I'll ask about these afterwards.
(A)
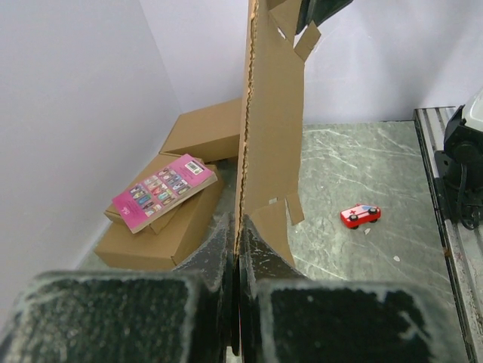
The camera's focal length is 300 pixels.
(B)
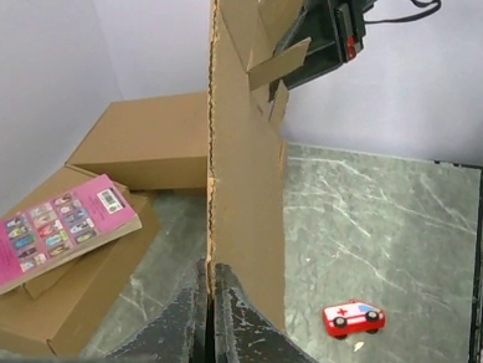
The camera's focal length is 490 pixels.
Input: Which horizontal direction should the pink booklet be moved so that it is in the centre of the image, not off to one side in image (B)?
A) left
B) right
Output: B
